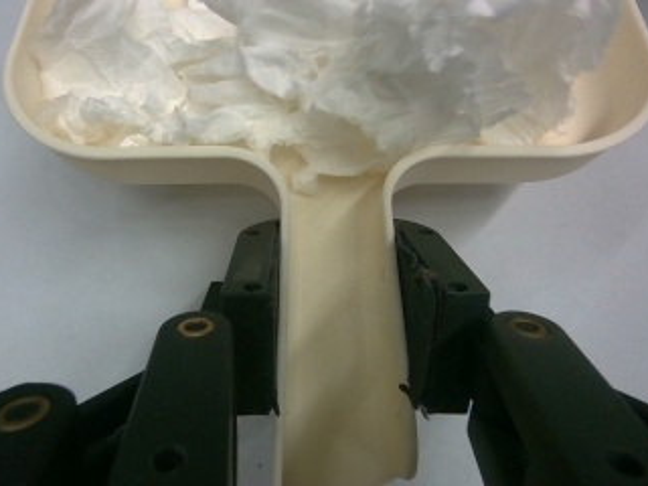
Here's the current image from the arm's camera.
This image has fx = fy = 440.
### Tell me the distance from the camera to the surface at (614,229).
The depth is 15.6 cm.

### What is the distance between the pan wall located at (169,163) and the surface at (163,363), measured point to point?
4.9 cm

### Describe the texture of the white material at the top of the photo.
It looks crumpled and wrinkled, with torn, ragged edges.

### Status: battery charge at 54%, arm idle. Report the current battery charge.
The battery charge is 54%.

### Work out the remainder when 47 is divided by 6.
The remainder is 5.

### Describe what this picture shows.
A black gripper holds the handle of a cream scoop-like pan filled with crumpled white, tissue-like pieces, above a plain pale surface.

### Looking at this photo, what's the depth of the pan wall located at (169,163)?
That's 9.3 cm.

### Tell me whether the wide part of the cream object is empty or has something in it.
It has crumpled white, tissue-like pieces in it.

